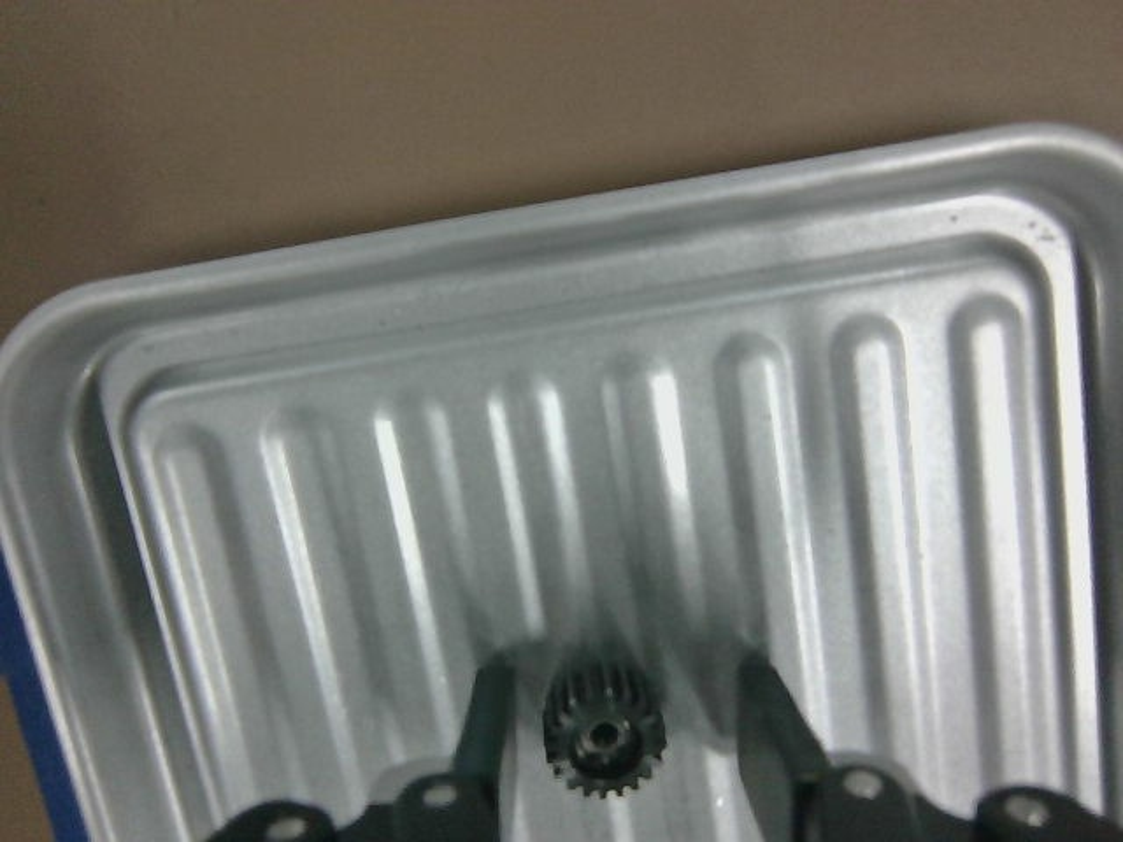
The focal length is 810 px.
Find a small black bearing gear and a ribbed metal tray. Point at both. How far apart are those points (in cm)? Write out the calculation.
Small black bearing gear: pixel (602, 720), depth: about 14.3 cm
Ribbed metal tray: pixel (785, 407), depth: about 14.3 cm
Offset across the image: about 6.4 cm
Depth offset = 14.3 - 14.3 = 0.0 cm
Distance = sqrt(offset across the image^2 + depth offset^2) = sqrt(6.4^2 + 0.0^2) = 6.4 cm
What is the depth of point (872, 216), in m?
0.137
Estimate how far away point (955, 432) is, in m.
0.144
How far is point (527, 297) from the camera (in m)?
0.139
